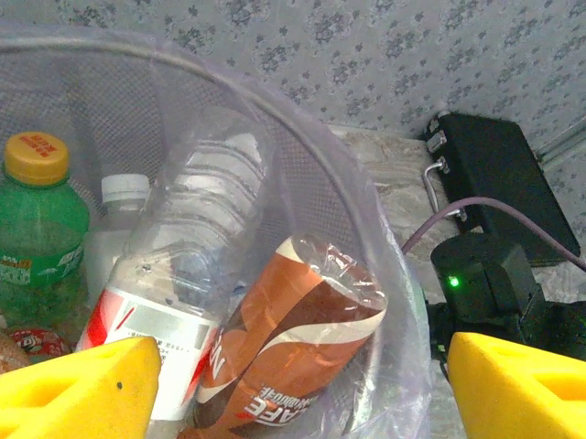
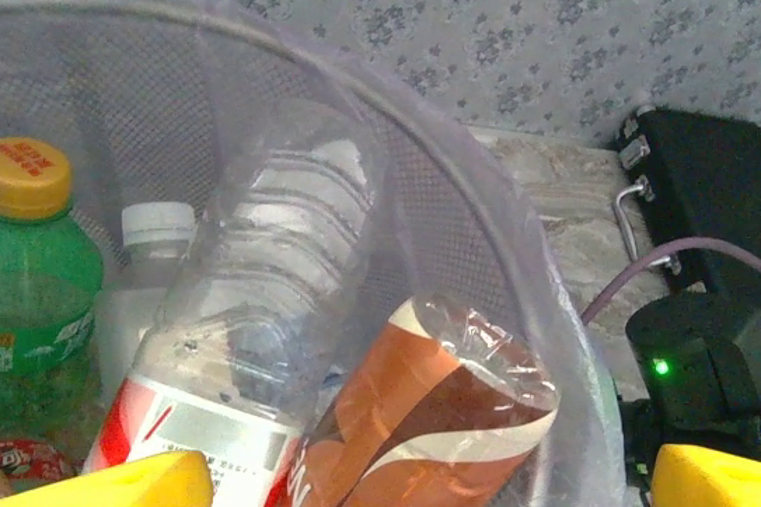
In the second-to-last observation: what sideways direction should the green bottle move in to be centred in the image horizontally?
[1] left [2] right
2
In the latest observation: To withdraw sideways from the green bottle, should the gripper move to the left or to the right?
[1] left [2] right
2
